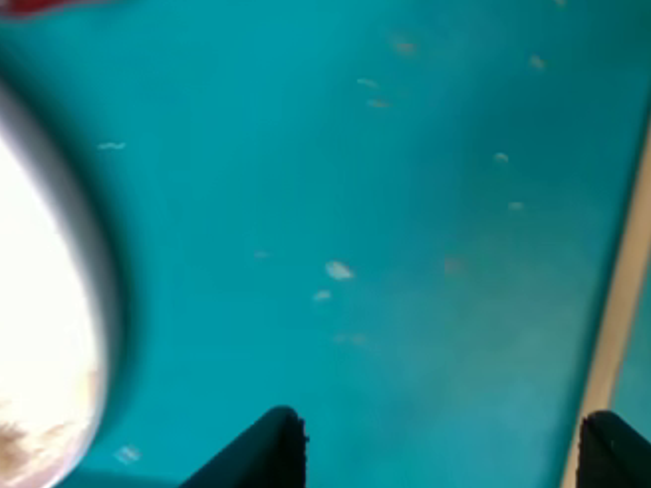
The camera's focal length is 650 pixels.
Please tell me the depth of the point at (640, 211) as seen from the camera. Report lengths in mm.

142 mm

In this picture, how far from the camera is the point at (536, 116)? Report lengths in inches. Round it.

6 in

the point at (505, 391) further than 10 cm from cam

yes

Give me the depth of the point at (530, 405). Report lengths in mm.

176 mm

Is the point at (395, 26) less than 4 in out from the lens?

no

